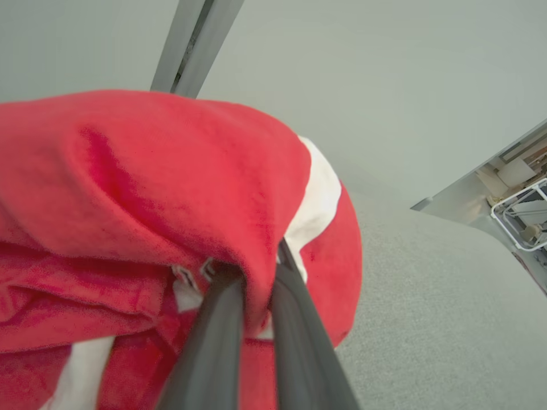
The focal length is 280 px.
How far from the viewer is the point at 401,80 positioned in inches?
23.35

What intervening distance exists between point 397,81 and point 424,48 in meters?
0.072

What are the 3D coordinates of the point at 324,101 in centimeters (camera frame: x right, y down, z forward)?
(10.4, -21.4, 58.5)

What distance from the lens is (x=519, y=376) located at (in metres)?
0.339

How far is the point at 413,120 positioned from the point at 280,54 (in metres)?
0.398

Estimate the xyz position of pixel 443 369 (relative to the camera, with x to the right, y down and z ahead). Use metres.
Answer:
(0.153, 0.149, 0.262)

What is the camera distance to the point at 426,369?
9.80 inches

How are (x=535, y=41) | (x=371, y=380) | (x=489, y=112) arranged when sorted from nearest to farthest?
(x=371, y=380) → (x=535, y=41) → (x=489, y=112)

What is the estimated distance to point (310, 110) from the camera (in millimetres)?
598

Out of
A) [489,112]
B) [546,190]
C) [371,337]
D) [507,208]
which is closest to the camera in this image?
[371,337]

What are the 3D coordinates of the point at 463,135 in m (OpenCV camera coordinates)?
(0.521, -0.191, 0.808)

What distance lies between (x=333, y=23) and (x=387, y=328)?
1.501ft

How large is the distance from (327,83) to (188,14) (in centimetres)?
28.2

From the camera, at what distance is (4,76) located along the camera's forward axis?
37.0 centimetres

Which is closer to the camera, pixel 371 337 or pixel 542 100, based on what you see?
pixel 371 337

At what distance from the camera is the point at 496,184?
3317 mm

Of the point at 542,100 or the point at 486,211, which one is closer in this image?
the point at 542,100

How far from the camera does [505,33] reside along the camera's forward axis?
56.3 cm

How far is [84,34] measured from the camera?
36.6 cm

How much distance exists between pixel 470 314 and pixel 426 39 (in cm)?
47.5

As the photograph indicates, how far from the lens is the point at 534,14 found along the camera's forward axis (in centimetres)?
54.4

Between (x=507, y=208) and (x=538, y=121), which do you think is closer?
(x=538, y=121)

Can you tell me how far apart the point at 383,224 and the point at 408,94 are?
1.298 ft
